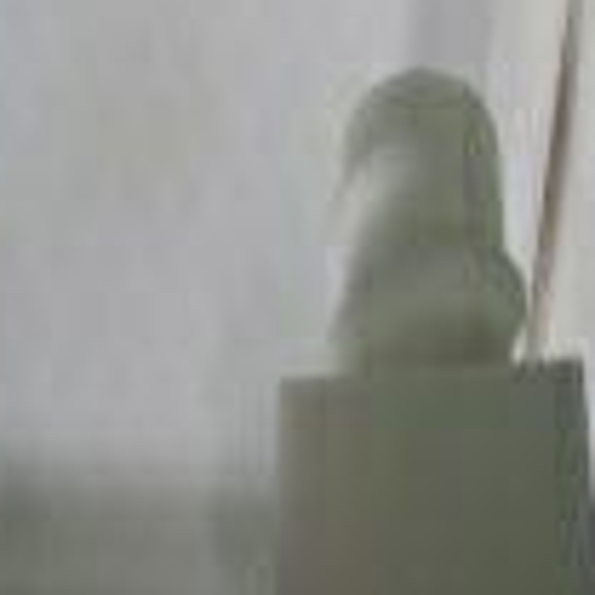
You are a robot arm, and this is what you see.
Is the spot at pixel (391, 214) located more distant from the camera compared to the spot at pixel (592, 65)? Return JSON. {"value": false}
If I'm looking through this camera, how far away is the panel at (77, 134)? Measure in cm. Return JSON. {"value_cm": 18.4}
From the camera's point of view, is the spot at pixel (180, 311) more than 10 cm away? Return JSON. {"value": true}
